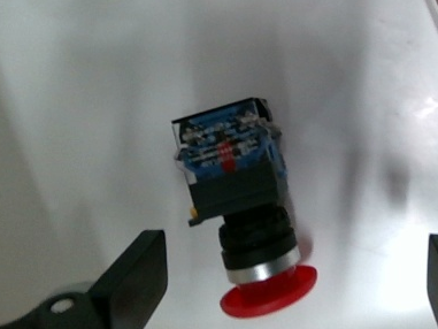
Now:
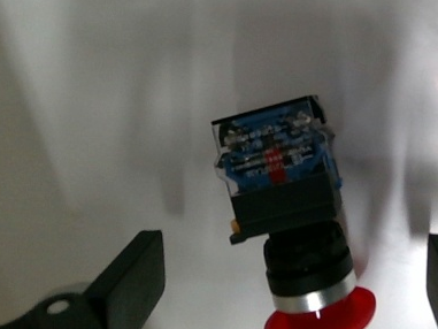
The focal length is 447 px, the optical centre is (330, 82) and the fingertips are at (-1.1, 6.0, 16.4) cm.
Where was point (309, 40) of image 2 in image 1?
[259, 51]
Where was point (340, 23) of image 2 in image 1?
[286, 34]
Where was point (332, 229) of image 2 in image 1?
[277, 211]
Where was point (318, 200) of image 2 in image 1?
[263, 185]
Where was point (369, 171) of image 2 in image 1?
[313, 163]
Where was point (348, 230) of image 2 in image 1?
[294, 213]
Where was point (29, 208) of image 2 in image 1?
[7, 208]
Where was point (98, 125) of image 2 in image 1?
[74, 129]
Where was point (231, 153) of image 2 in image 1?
[189, 148]
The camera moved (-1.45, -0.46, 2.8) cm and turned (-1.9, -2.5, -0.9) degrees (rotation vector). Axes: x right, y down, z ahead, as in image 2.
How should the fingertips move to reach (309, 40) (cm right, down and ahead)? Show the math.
Same point in image 1: (259, 51)
Lens distortion: small
With the camera's turn undone = (259, 51) rotated by (1.9, 2.5, 0.9) degrees = (279, 35)
Shift in x = 279 − 309 = -30 px
Pixels from centre = 279 − 330 = -51 px
Depth = (focal length × move right − pixels from centre × move ahead) / shift = (447 × (-1.45) − (-51) × 2.8) / (-30) = (-648.15 − (-142.8)) / (-30) = -505.35 / (-30) = 16.8 cm
Right of the camera = (x − centre x) × depth / focal length = (309 − 330) × 16.8 / 447 = -0.8 cm
Down from the camera = (y − centre y) × depth / focal length = (40 − 82) × 16.8 / 447 = -1.6 cm
From the fingertips = (right, down, depth) − fingertips = (-0.8, -1.6, 16.8) − (-1.1, 6.0, 16.4) = (0.3, -7.6, 0.4) cm
Would the fingertips close on that exact spot? no
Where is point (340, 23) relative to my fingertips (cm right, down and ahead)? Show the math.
Same point in image 1: (286, 34)
Lens distortion: small
With the camera's turn undone = (286, 34) rotated by (1.9, 2.5, 0.9) degrees = (306, 19)
Shift in x = 306 − 340 = -34 px
Pixels from centre = 306 − 330 = -24 px
Depth = (focal length × move right − pixels from centre × move ahead) / shift = (447 × (-1.45) − (-24) × 2.8) / (-34) = (-648.15 − (-67.2)) / (-34) = -580.95 / (-34) = 17.1 cm
Right of the camera = (x − centre x) × depth / focal length = (340 − 330) × 17.1 / 447 = 0.4 cm
Down from the camera = (y − centre y) × depth / focal length = (23 − 82) × 17.1 / 447 = -2.3 cm
From the fingertips = (right, down, depth) − fingertips = (0.4, -2.3, 17.1) − (-1.1, 6.0, 16.4) = (1.5, -8.3, 0.7) cm
Would the fingertips close on that exact spot? no
